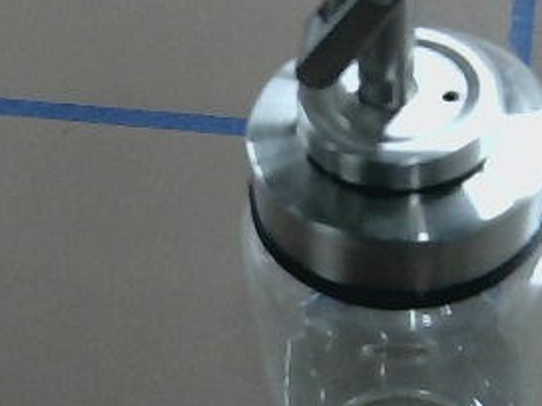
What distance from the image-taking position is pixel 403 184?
140 mm

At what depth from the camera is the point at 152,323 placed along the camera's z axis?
328mm

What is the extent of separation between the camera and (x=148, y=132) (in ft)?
1.281

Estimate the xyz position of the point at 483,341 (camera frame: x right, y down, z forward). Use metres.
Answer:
(0.037, 0.024, 0.160)

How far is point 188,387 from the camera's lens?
31.0 cm

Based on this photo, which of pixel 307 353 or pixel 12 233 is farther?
pixel 12 233

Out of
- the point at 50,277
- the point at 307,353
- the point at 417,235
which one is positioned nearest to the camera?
the point at 417,235

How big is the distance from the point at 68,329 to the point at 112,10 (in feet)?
0.590

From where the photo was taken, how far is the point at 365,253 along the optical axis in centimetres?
14.1

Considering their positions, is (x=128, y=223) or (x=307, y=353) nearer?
(x=307, y=353)

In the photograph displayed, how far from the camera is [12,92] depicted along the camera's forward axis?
0.414m

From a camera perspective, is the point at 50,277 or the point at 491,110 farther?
the point at 50,277

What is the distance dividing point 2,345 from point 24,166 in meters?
0.087

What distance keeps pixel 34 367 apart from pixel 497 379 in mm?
196

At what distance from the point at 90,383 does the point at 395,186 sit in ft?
0.666

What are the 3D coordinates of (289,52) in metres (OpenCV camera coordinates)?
(0.008, -0.067, 0.415)

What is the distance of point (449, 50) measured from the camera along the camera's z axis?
0.496 feet

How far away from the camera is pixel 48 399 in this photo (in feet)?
1.022

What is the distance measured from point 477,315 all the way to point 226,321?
18.1 cm

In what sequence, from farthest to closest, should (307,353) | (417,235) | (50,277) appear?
(50,277)
(307,353)
(417,235)

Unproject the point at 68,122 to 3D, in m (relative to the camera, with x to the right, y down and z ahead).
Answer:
(-0.087, -0.035, 0.398)

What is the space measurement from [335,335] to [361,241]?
0.087 feet

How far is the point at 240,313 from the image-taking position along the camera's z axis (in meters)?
0.328
